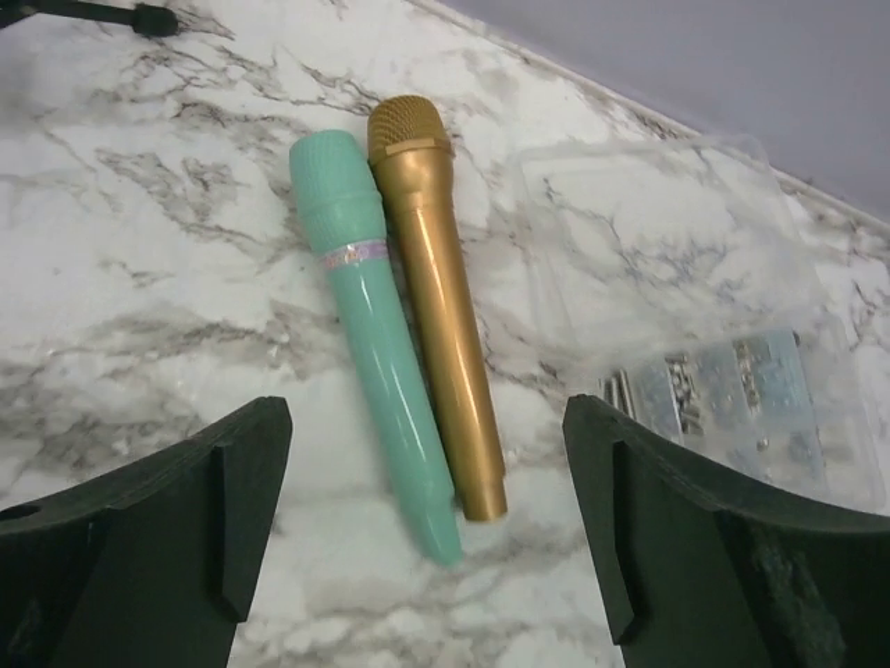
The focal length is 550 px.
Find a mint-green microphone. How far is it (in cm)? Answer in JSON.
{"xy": [335, 191], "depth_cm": 27.5}
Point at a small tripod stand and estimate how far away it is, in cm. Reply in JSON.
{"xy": [149, 21], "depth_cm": 28.6}
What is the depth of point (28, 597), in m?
0.057
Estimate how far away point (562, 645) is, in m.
0.322
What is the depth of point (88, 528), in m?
0.066
